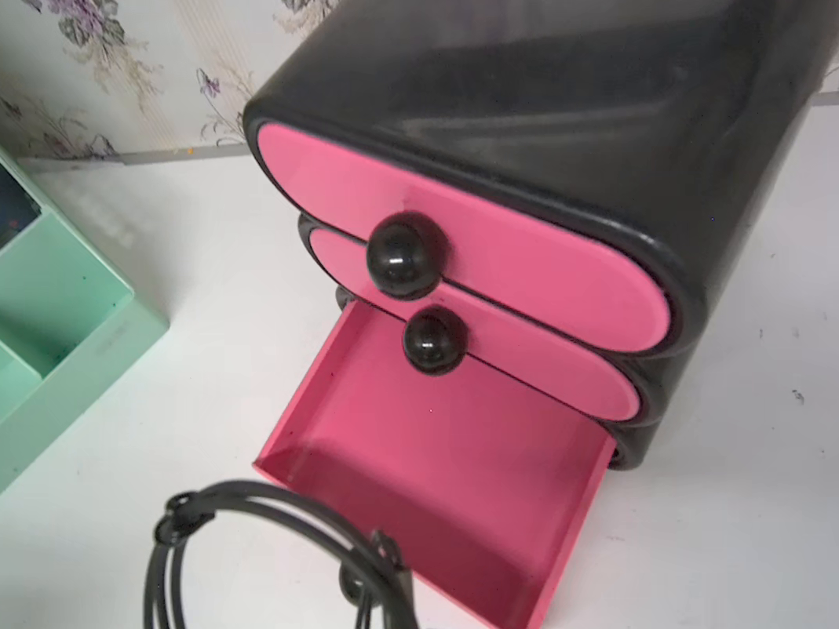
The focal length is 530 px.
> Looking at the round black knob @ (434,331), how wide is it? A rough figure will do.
around 3 centimeters
